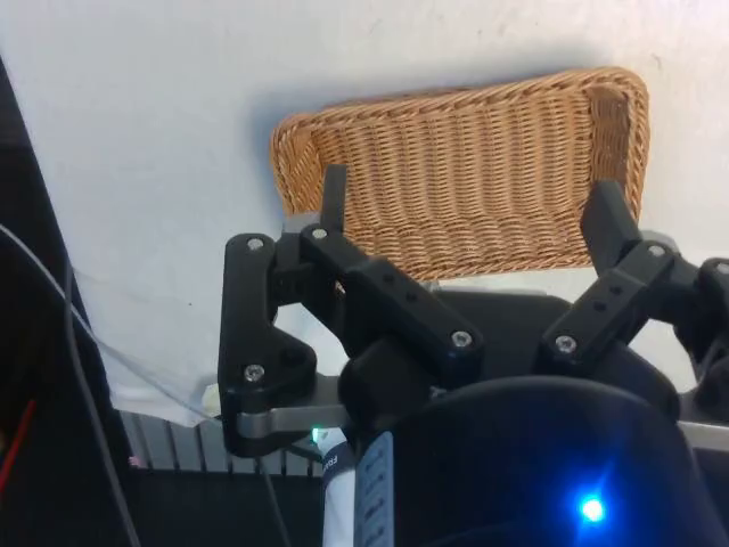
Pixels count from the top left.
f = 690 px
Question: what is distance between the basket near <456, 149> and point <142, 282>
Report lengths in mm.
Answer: roughly 375 millimeters

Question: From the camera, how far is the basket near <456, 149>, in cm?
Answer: The camera is 61.5 centimeters from the basket near <456, 149>.

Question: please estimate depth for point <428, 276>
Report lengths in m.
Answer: It's 0.661 meters away.

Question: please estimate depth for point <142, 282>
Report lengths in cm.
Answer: The camera is 76.2 centimeters from point <142, 282>.

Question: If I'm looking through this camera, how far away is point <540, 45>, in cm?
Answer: Depth: 55.4 centimeters.

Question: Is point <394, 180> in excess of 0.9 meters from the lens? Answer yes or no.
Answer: no

